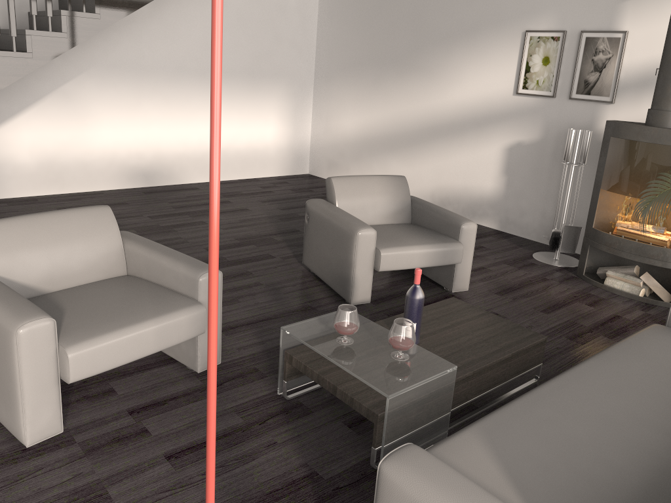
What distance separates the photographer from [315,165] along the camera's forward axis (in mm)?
8002

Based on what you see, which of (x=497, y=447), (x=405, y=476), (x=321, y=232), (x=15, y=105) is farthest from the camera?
(x=15, y=105)

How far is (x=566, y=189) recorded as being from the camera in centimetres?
528

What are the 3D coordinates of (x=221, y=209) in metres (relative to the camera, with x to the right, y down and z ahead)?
(-1.16, -0.19, 5.88)

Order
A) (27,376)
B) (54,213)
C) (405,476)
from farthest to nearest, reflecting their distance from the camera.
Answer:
(54,213), (27,376), (405,476)

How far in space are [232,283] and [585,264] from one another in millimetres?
2732

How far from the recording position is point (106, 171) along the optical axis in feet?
20.7

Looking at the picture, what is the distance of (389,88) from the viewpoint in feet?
22.2

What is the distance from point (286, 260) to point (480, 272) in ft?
5.05

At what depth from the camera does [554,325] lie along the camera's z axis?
370cm

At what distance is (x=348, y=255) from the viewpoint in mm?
3653

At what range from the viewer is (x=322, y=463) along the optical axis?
2.26 meters

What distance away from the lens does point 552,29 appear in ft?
17.0

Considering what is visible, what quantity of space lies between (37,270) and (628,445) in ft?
8.15

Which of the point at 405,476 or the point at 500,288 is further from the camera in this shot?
the point at 500,288

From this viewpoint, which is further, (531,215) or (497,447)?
(531,215)

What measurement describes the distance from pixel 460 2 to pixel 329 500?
204 inches

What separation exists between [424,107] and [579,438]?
501 centimetres

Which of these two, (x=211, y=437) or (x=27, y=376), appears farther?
(x=27, y=376)

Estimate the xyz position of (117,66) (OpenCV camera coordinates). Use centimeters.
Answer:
(-229, -171, 610)

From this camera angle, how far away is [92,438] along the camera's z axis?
2306 millimetres

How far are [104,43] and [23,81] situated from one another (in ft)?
2.88

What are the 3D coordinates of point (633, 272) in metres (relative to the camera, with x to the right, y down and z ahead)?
(2.24, 0.33, 4.36)
